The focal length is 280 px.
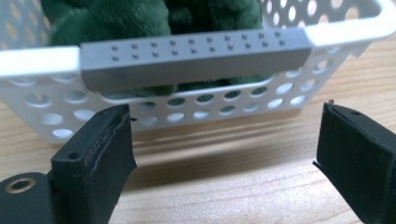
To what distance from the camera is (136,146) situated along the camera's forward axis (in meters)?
0.156

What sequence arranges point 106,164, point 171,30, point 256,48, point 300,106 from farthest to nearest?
point 300,106 → point 171,30 → point 256,48 → point 106,164

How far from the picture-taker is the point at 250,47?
0.098 m

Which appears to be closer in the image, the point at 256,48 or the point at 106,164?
the point at 106,164

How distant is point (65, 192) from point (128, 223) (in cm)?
7.5

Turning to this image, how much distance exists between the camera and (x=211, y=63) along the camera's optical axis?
0.098m

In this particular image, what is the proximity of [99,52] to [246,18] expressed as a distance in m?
0.082

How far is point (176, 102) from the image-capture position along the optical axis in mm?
138

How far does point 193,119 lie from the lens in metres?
0.157

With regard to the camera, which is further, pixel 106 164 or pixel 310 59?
pixel 310 59

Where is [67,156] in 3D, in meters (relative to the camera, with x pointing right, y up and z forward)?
(-0.031, -0.010, 0.067)

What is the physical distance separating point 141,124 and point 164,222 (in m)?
0.050

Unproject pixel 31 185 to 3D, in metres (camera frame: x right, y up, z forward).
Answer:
(-0.037, -0.016, 0.062)

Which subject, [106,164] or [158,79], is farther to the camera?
[158,79]

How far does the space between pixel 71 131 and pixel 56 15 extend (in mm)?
84

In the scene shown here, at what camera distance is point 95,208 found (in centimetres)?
7.0

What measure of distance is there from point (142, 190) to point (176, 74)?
0.072 meters

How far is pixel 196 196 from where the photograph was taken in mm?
143

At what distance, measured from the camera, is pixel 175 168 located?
15.0 centimetres

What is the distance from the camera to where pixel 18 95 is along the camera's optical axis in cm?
10.5

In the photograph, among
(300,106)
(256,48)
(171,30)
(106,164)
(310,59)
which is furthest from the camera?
(300,106)

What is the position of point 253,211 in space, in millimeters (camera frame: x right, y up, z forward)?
(27, -50, 140)

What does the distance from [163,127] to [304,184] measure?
3.23 inches
